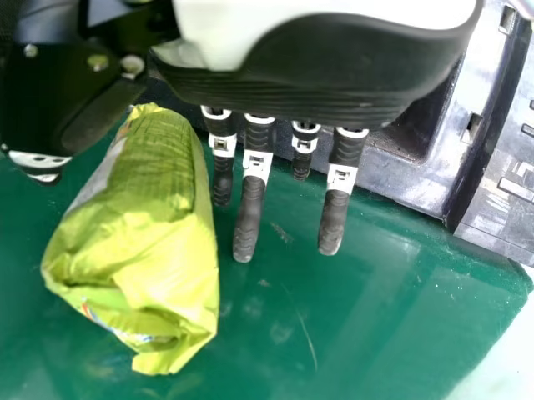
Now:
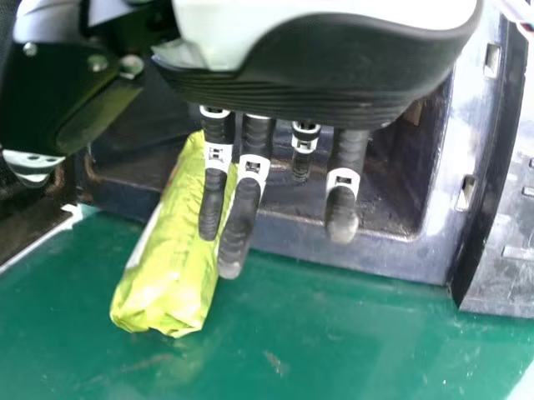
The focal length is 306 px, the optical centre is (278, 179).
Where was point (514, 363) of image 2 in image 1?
[501, 295]
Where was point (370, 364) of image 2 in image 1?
[366, 255]
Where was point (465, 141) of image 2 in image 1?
[476, 82]
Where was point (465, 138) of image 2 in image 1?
[475, 80]
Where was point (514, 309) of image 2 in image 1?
[505, 247]
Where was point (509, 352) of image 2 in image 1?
[497, 284]
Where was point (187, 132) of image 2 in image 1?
hidden
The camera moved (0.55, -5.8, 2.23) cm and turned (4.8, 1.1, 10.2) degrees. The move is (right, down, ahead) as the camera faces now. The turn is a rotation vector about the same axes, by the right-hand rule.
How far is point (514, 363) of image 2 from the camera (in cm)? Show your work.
In image 1: (501, 295)
Lens distortion: too large to triangulate
Estimated depth ~ 13.9 cm
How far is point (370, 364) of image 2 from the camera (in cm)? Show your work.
In image 1: (366, 255)
Lens distortion: too large to triangulate
Estimated depth ~ 15.5 cm
